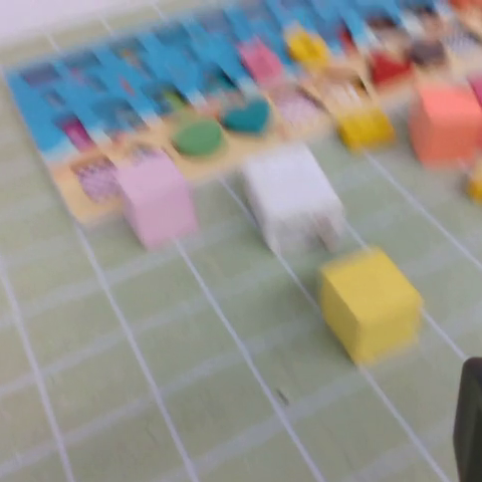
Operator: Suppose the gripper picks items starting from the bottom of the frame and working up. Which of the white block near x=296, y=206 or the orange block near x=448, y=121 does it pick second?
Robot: The orange block
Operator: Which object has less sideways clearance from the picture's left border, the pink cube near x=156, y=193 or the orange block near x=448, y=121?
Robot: The pink cube
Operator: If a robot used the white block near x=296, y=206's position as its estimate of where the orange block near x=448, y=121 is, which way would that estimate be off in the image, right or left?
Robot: Left
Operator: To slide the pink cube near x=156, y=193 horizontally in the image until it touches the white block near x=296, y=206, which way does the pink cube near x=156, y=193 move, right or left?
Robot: Right
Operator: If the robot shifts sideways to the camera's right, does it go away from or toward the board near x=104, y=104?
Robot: Away from
